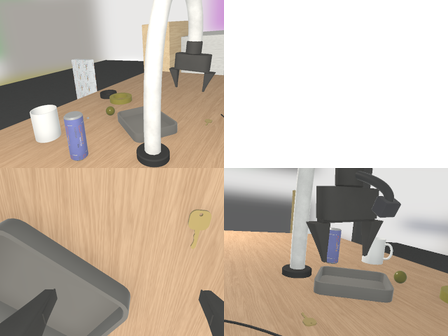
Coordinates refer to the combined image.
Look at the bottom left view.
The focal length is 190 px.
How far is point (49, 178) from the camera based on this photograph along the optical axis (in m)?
0.21

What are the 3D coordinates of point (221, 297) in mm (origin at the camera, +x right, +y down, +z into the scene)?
(150, 63, 256)

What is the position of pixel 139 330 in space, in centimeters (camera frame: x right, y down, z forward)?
(4.5, 12.6, 31.9)

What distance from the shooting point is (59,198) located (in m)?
0.22

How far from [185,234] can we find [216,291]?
99mm

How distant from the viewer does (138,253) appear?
0.789ft

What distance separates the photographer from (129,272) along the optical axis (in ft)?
0.85

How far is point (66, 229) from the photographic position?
0.24m

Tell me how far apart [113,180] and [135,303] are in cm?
17.9

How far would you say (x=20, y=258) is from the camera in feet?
0.89

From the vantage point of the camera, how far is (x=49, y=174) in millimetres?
207

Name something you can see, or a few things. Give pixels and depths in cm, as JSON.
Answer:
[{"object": "tray", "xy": [29, 275], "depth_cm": 28.7}, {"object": "key", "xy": [198, 223], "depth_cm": 20.3}]

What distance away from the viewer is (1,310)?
0.32 m
